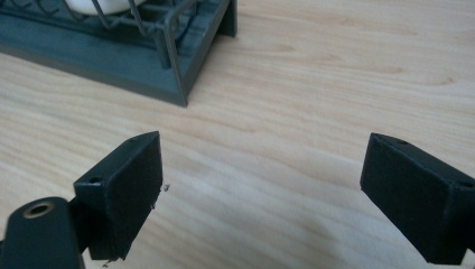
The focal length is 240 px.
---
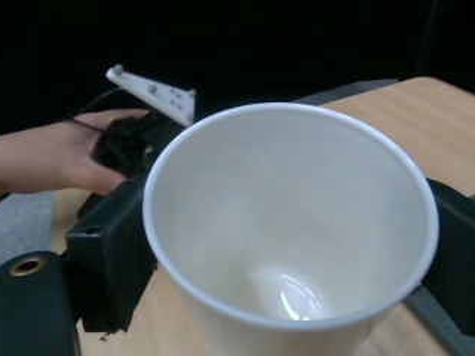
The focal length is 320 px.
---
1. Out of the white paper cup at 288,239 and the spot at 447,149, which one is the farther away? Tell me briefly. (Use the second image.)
The spot at 447,149 is the more distant one.
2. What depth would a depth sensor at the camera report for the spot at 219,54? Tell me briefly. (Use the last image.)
Roughly 93.6 cm from the viewpoint.
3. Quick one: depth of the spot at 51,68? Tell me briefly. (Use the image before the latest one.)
Roughly 20.0 cm from the viewpoint.
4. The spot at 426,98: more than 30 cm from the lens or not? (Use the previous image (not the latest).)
no
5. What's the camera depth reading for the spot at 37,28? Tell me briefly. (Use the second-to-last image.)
The camera is 20.1 cm from the spot at 37,28.
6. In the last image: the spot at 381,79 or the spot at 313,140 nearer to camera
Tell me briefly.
The spot at 313,140, it seems.
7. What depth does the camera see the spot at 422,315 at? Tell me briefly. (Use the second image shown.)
Somewhere near 22.6 cm.
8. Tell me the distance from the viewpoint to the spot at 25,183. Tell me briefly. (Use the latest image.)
The camera is 26.3 cm from the spot at 25,183.
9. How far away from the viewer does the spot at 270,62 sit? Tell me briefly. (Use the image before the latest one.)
Estimated at 19.5 cm.
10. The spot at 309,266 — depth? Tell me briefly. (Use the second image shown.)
Looks like 13.7 cm.
